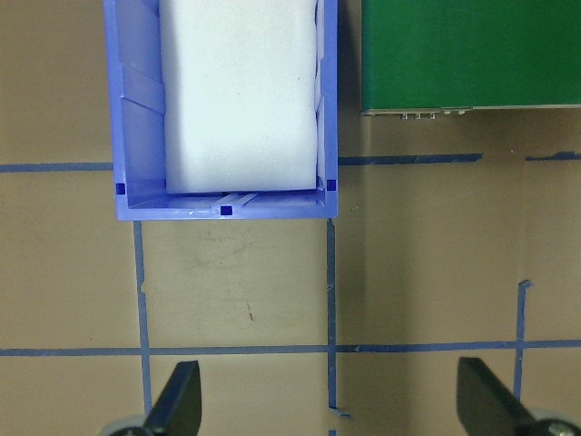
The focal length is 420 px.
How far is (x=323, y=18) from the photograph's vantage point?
1.222ft

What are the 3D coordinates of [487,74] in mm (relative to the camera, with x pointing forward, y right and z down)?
(424, 195, -145)

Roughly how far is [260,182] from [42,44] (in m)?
0.313

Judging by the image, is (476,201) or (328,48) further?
(476,201)

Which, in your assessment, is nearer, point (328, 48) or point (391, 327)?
point (328, 48)

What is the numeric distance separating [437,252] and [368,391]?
7.91 inches

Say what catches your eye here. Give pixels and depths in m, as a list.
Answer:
- blue bin (136, 100): 0.399 m

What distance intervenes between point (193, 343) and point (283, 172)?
0.254 m

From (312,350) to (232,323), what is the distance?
10.8 centimetres

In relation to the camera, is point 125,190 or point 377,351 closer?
point 125,190

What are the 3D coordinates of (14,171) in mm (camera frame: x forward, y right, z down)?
(521, -347, -59)

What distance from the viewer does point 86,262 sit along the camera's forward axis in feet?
1.748

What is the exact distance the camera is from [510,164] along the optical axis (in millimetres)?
504

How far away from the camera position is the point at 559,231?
0.513 meters

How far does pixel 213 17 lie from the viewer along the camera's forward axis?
18.10 inches

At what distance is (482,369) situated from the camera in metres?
0.130

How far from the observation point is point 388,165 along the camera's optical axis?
0.508 metres

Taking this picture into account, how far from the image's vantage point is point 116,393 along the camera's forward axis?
555mm
